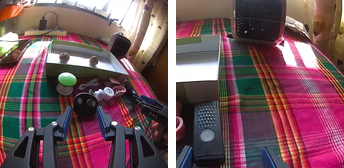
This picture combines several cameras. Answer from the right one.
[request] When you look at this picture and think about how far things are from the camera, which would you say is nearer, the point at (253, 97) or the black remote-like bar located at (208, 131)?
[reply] the black remote-like bar located at (208, 131)
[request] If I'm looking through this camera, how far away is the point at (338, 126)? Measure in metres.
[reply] approximately 0.172m
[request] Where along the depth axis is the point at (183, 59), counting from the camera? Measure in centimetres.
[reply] approximately 23.6cm
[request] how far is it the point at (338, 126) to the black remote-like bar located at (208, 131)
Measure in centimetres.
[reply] approximately 17.0cm
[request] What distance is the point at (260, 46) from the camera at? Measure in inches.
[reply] approximately 12.5in
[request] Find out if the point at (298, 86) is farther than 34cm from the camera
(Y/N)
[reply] N
